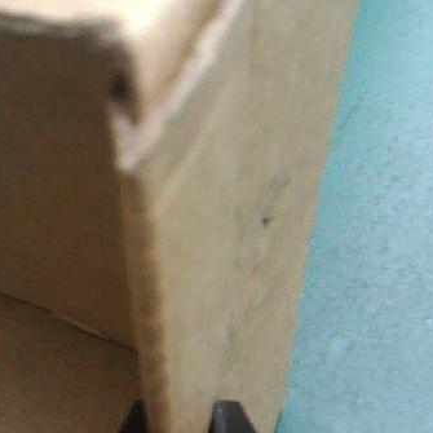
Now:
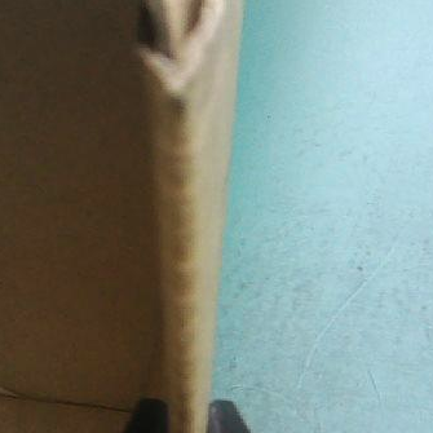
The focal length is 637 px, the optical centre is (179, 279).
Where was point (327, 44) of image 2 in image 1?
out of view
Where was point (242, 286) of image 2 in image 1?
[394, 179]
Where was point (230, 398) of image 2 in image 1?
[384, 277]
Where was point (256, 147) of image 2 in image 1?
[408, 51]
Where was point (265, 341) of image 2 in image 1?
[418, 229]
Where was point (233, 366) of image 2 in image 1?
[386, 249]
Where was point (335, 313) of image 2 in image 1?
out of view
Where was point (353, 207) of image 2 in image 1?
out of view
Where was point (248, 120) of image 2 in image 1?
[399, 25]
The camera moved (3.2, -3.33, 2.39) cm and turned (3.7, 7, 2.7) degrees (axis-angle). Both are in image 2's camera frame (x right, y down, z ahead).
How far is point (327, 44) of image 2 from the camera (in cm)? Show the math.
In image 1: out of view, so can't triangulate
Depth by eye ≈ 38.4 cm
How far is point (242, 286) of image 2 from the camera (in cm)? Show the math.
In image 1: (394, 179)
Lens distortion: small
Without the rotation = (394, 179) rotated by (-3.7, -7, -2.7) degrees = (305, 216)
Parallax in y = 216 − 286 = -70 px
Pixels from centre = 216 − 279 = -63 px
Depth = (focal length × move down − pixels from centre × move ahead) ÷ parallax = (637 × (-3.33) − (-63) × 2.39) ÷ (-70) = (-2121.21 − (-150.57)) ÷ (-70) = -1970.64 ÷ (-70) = 28.2 cm
